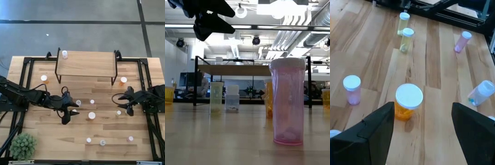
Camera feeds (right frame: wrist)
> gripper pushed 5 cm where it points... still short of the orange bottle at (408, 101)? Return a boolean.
true
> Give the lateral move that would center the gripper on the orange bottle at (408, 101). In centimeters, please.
Roughly 1.8 cm to the left for the orange bottle at (408, 101).
